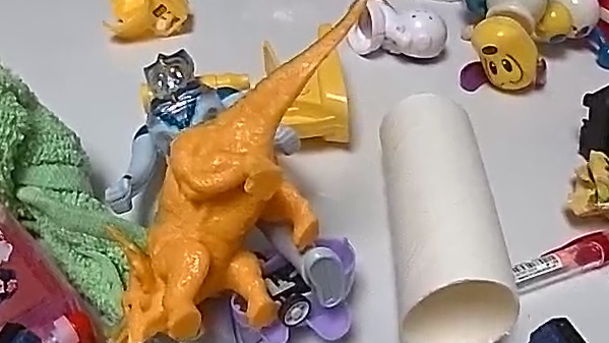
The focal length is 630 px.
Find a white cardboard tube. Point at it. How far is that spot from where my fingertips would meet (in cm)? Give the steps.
Where the fingertips would meet: pixel (288, 323), depth ~ 13.1 cm
White cardboard tube: pixel (450, 262), depth ~ 17.9 cm
Forward = object depth - fingertip depth = 17.9 - 13.1 = 4.8 cm
Right of the fingertips ~ 4.8 cm
Down from the fingertips ~ -0.5 cm
Distance = sqrt(forward**2 + right**2 + down**2) = sqrt(4.8**2 + 4.8**2 + (-0.5)**2) = 6.8 cm
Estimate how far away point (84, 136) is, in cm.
27.9
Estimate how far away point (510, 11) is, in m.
0.313
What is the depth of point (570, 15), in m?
0.338
